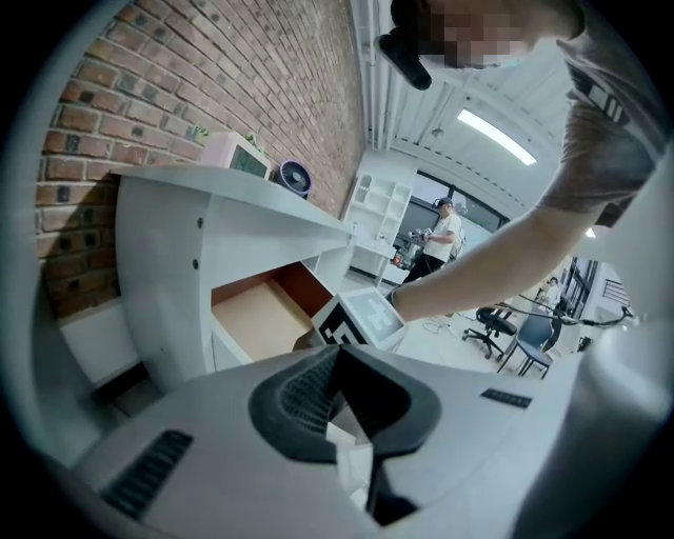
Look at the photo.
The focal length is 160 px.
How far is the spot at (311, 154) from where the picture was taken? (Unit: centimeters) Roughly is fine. 110
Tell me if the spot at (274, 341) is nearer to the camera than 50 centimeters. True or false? true
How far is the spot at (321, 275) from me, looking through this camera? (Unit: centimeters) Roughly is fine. 94
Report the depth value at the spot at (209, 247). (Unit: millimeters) 96
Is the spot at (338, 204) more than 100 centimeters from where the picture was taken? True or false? true
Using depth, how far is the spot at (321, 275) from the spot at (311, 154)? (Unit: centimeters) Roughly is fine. 97
